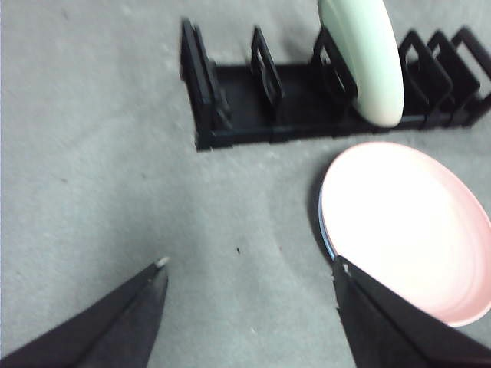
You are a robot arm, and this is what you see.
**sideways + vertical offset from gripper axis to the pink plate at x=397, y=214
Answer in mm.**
The in-plane displacement from the gripper axis to the pink plate at x=397, y=214 amounts to 166 millimetres to the right and 100 millimetres down.

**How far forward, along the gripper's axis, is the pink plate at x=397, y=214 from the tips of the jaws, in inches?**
Around 10.1 inches forward.

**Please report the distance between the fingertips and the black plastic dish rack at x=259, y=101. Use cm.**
The gap is 33.7 centimetres.

